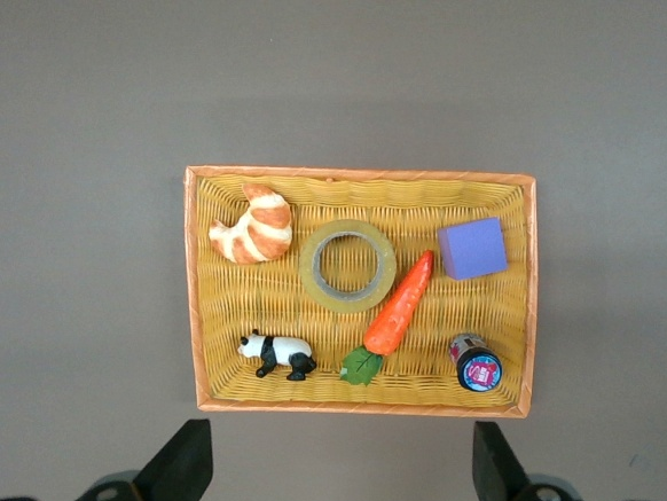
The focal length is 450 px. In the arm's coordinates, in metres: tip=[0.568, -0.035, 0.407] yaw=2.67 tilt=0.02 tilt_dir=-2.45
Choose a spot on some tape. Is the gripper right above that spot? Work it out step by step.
Tape: pixel (342, 303)
Spot straight below the gripper: (360, 310)
Offset right in the picture ≈ -0.021 m
Offset up in the picture ≈ 0.008 m
Picture right, in the arm's axes = (cos(yaw), sin(yaw)) = (cos(2.67), sin(2.67)) = (-0.891, 0.454)
Picture up, in the arm's axes = (-sin(yaw), cos(yaw)) = (-0.454, -0.891)
Move = offset right × picture right + offset up × picture up = -0.021 × (-0.891, 0.454) + 0.008 × (-0.454, -0.891) = (0.015, -0.017) m
Target = tip + move = (0.568, -0.035) + (0.015, -0.017) = (0.583, -0.052) m
Length of the move = √(0.015² + (-0.017)²) = 0.023 m
Lined up (within 0.02 m)? 0.023 ≥ 0.02, so no
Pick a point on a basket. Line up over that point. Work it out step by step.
Basket: pixel (235, 300)
Spot straight below the gripper: (360, 310)
Offset right in the picture ≈ -0.159 m
Offset up in the picture ≈ 0.009 m
Picture right, in the arm's axes = (cos(yaw), sin(yaw)) = (cos(2.67), sin(2.67)) = (-0.891, 0.454)
Picture up, in the arm's axes = (-sin(yaw), cos(yaw)) = (-0.454, -0.891)
Move = offset right × picture right + offset up × picture up = -0.159 × (-0.891, 0.454) + 0.009 × (-0.454, -0.891) = (0.138, -0.080) m
Target = tip + move = (0.568, -0.035) + (0.138, -0.080) = (0.706, -0.115) m
Length of the move = √(0.138² + (-0.080)²) = 0.160 m
Lined up already (within 0.02 m)? 0.160 ≥ 0.02, so no
